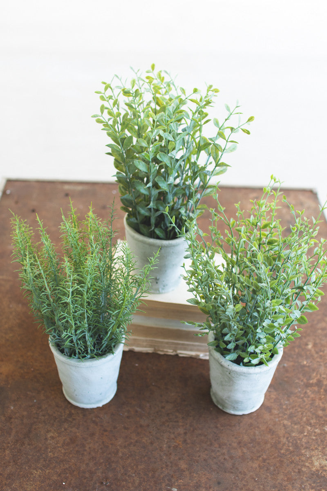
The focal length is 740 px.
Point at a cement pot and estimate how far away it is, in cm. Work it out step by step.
Position in the image: (239, 382)
Edges: (209, 376), (267, 388)
Size in pixels = sqrt((267 - 209)^2 + (388 - 376)^2) = 59 px
Real size: about 7.4 cm
Distance from the camera = focal length * real size / size in pixels = 740 * 7.4 / 59 = 92.8 cm
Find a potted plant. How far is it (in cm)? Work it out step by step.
Position in the image: (162, 160)
Edges: (162, 72), (164, 290)
Size in pixels = sqrt((164 - 162)^2 + (290 - 72)^2) = 218 px
Real size: about 27.6 cm
Distance from the camera = focal length * real size / size in pixels = 740 * 27.6 / 218 = 93.7 cm
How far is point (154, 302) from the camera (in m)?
1.008
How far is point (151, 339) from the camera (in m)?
1.060
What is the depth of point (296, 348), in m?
1.078
